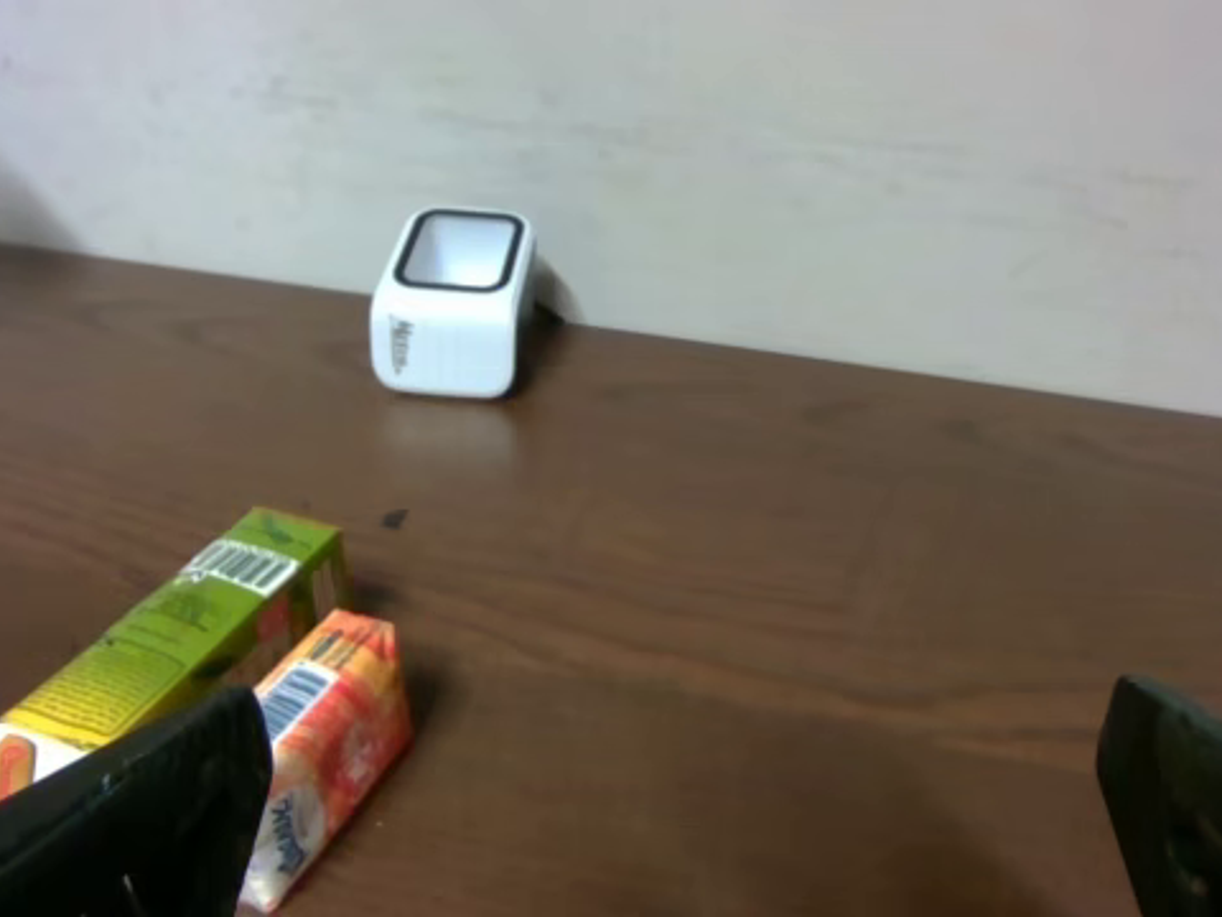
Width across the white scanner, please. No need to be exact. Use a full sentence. Edge to edge, the white scanner spans 9 centimeters.
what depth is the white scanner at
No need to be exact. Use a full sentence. The white scanner has a depth from the camera of 48 centimeters.
